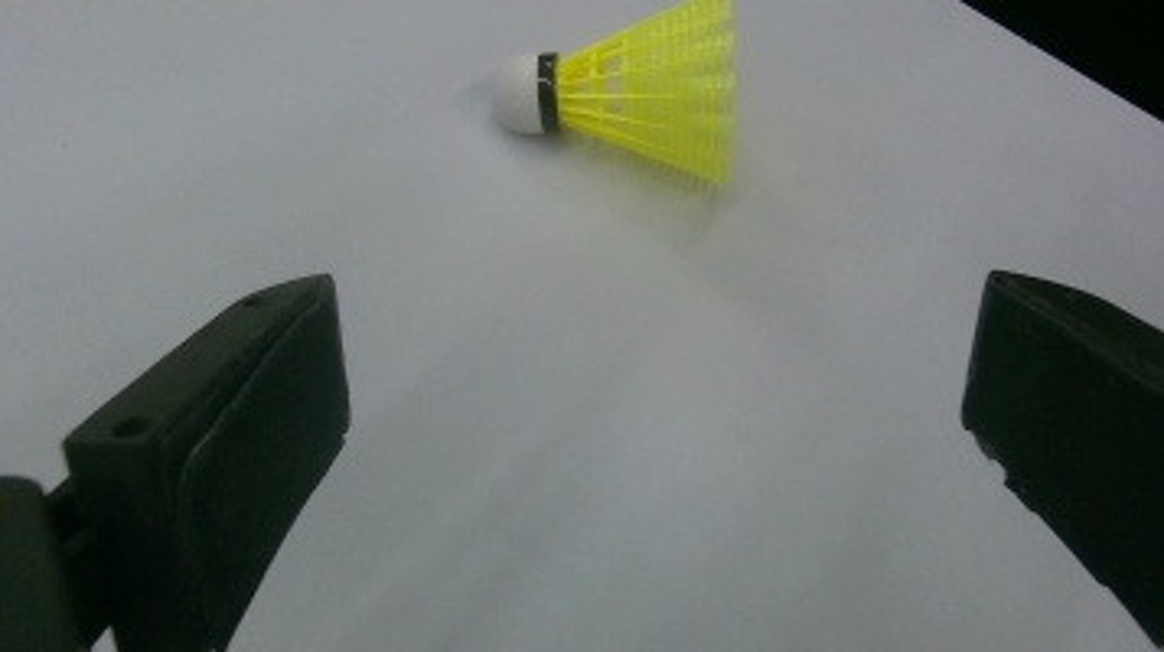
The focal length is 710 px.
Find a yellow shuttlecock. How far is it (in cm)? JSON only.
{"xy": [637, 89], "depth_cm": 22.7}
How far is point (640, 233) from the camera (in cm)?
23.6
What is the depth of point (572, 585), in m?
0.17
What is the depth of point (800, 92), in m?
0.30
